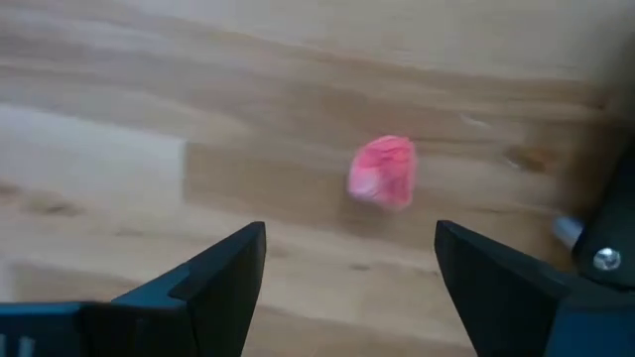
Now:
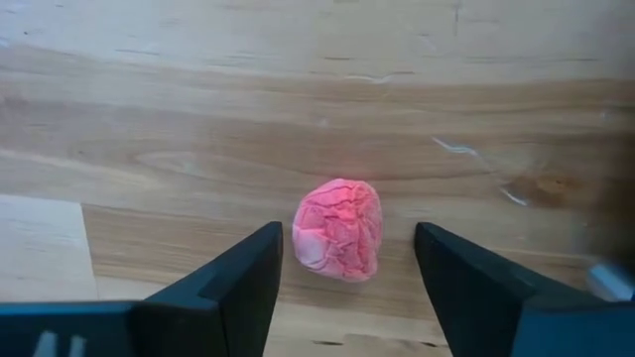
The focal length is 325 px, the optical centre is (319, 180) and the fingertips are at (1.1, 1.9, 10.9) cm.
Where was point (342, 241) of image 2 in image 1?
[393, 176]
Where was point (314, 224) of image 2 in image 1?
[372, 164]
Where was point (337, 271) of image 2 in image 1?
[386, 198]
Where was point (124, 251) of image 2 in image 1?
[215, 181]
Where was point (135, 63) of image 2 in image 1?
[248, 35]
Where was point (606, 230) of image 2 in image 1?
[571, 192]
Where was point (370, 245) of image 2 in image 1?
[410, 180]
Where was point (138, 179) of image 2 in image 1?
[235, 125]
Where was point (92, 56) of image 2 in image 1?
[216, 26]
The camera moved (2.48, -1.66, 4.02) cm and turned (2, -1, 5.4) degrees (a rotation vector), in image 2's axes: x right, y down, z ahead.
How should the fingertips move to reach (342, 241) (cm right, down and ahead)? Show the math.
Match in image 1: (393, 176)
Lens distortion: small
With the camera's turn undone = (393, 176) rotated by (-2, 1, -5.4) degrees = (399, 180)
Shift in y = 180 - 241 = -61 px
Pixels from centre = 180 - 180 = 0 px
Depth = (focal length * move down - pixels from centre * move ahead) / shift = (325 * (-1.66) - 0 * 4.02) / (-61) = (-539.5 - 0) / (-61) = -539.5 / (-61) = 8.8 cm
Right of the camera = (x - centre x) * depth / focal length = (342 - 319) * 8.8 / 325 = 0.6 cm
Down from the camera = (y - centre y) * depth / focal length = (241 - 180) * 8.8 / 325 = 1.7 cm
Offset = (right, down, depth) - fingertips = (0.6, 1.7, 8.8) - (1.1, 1.9, 10.9) = (-0.5, -0.2, -2.1) cm
Between the fingers? yes
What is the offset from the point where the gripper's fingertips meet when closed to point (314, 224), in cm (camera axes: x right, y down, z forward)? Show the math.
Match in image 1: (372, 164)
Lens distortion: small
With the camera's turn undone = (372, 164) rotated by (-2, 1, -5.4) degrees = (377, 170)
Shift in x = 377 - 314 = 63 px
Pixels from centre = 377 - 319 = 58 px
Depth = (focal length * move right - pixels from centre * move ahead) / shift = (325 * 2.48 - 58 * 4.02) / 63 = (806 - 233.16) / 63 = 572.84 / 63 = 9.1 cm
Right of the camera = (x - centre x) * depth / focal length = (314 - 319) * 9.1 / 325 = -0.1 cm
Down from the camera = (y - centre y) * depth / focal length = (224 - 180) * 9.1 / 325 = 1.2 cm
Offset = (right, down, depth) - fingertips = (-0.1, 1.2, 9.1) - (1.1, 1.9, 10.9) = (-1.2, -0.7, -1.8) cm
Between the fingers? maybe
